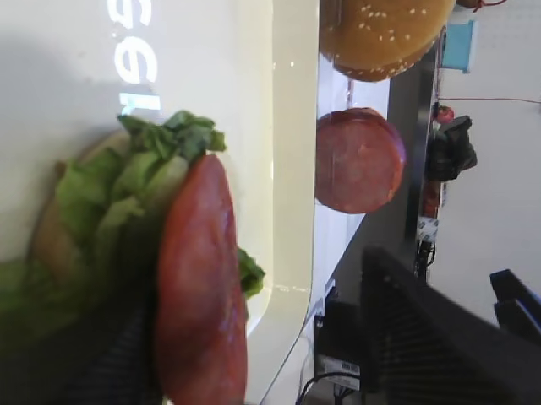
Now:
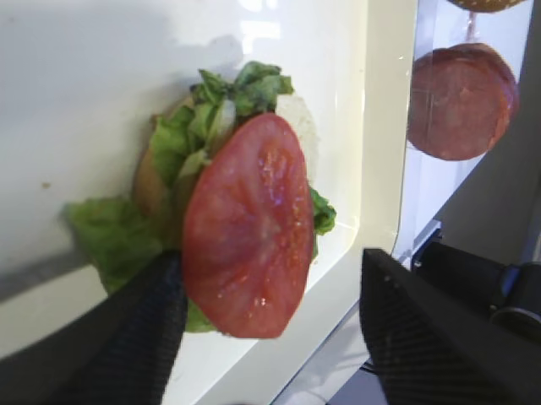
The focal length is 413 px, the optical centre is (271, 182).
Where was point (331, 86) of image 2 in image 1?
[244, 141]
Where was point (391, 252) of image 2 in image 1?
[307, 311]
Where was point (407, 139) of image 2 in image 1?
[314, 195]
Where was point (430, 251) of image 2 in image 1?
[329, 310]
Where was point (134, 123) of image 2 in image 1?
[35, 171]
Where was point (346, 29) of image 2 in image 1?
[255, 87]
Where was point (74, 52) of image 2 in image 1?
out of view
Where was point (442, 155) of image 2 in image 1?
[346, 209]
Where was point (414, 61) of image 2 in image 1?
[317, 120]
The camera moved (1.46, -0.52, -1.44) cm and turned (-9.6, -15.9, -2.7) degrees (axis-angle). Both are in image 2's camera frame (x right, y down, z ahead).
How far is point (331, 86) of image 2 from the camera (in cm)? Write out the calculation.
Match in image 1: (244, 141)
Lens distortion: small
Corrected for the turn = (244, 141) rotated by (9.6, 15.9, 2.7) degrees = (365, 69)
Shift in x = 365 - 331 = 34 px
Pixels from centre = 365 - 271 = 94 px
Depth = (focal length * move right - pixels from centre * move ahead) / shift = (413 * 1.46 - 94 * (-1.44)) / 34 = (602.98 - (-135.36)) / 34 = 738.34 / 34 = 21.7 cm
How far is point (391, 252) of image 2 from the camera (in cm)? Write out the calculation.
Match in image 1: (307, 311)
Lens distortion: small
Corrected for the turn = (307, 311) rotated by (9.6, 15.9, 2.7) degrees = (420, 248)
Shift in x = 420 - 391 = 29 px
Pixels from centre = 420 - 271 = 149 px
Depth = (focal length * move right - pixels from centre * move ahead) / shift = (413 * 1.46 - 149 * (-1.44)) / 29 = (602.98 - (-214.56)) / 29 = 817.54 / 29 = 28.2 cm
